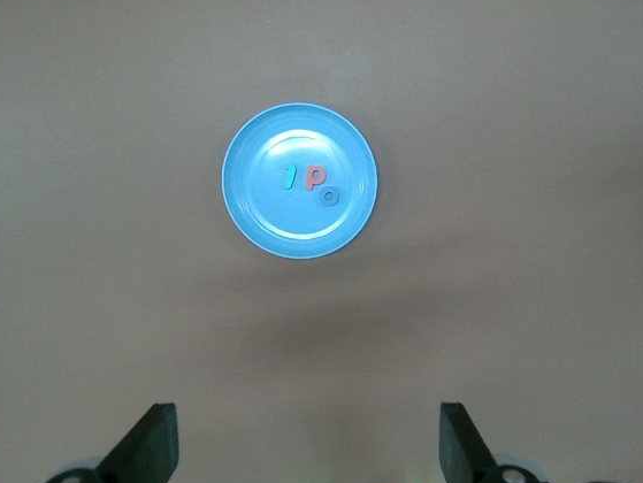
### How far away from the viewer does the surface at 548,313 sit?
61.6 centimeters

### Say the depth of the surface at 262,397.
65.3 centimeters

### Quick one: depth of the surface at 376,96?
56.8 centimeters

### Depth of the surface at 7,326 from the viewer?
64.4 centimeters

